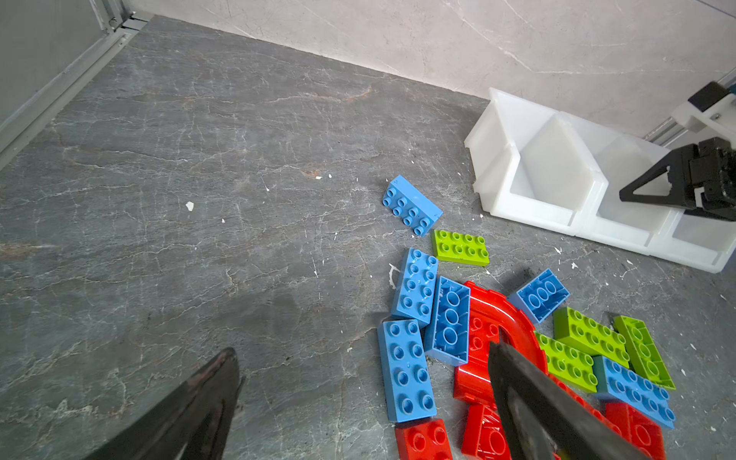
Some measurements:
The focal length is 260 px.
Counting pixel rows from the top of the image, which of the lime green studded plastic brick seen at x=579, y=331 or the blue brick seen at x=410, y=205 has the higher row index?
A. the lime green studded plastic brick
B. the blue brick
A
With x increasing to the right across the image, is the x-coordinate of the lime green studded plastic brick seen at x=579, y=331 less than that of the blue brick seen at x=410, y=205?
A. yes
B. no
B
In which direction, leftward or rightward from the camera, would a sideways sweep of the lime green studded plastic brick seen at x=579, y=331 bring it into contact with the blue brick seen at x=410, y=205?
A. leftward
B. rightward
A
